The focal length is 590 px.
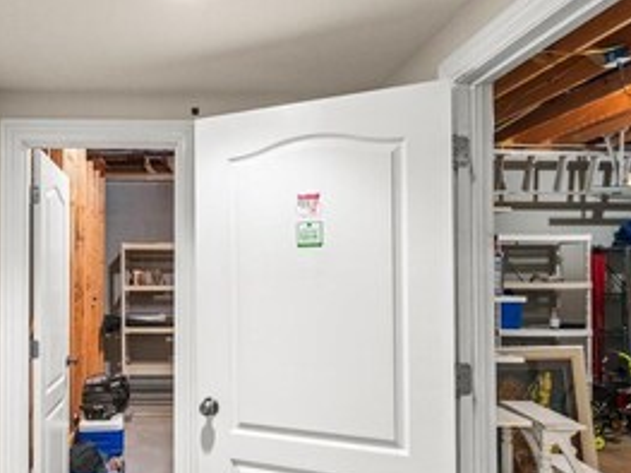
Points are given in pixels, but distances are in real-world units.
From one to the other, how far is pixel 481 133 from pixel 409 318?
0.65 m

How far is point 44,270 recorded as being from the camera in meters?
2.73

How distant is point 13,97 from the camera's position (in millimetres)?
2517

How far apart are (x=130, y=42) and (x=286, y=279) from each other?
1042 mm

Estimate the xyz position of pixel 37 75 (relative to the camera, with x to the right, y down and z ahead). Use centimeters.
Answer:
(-119, -68, 237)

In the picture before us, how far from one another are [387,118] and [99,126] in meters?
1.31

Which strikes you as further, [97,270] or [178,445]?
[97,270]

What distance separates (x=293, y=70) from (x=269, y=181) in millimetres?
599

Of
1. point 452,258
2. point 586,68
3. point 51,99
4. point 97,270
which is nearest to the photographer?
point 452,258

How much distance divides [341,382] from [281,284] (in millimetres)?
410

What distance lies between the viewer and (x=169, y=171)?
602cm

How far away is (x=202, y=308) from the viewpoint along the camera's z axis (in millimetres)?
2292

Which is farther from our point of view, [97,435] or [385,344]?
[97,435]

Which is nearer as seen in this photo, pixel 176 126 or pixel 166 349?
pixel 176 126

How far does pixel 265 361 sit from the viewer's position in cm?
221

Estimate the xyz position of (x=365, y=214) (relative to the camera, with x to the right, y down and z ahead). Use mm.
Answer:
(142, -67, 2126)

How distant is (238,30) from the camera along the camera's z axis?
2.13 m

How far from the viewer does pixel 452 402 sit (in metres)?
1.98

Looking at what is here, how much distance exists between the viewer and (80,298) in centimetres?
441

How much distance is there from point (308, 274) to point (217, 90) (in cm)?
108

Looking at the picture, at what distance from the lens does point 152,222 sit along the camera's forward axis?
6.53 m

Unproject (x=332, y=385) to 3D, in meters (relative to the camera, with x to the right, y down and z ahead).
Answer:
(0.04, 0.53, 2.11)

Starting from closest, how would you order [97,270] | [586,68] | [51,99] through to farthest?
[51,99]
[586,68]
[97,270]
